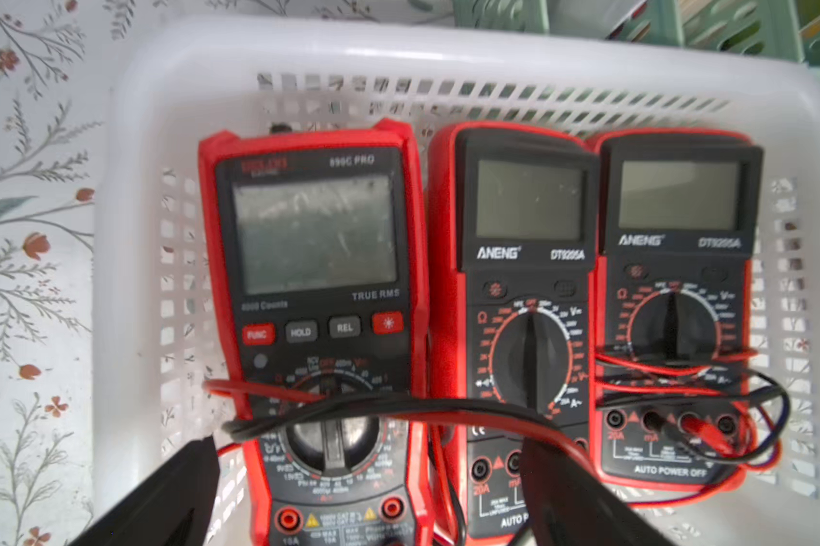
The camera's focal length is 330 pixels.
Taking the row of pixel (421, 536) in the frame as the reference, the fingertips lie above it.
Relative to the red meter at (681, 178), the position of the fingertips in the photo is lower.
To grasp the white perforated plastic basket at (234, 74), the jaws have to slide left.
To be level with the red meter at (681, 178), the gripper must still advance 4 inches.
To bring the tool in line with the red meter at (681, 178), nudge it right.
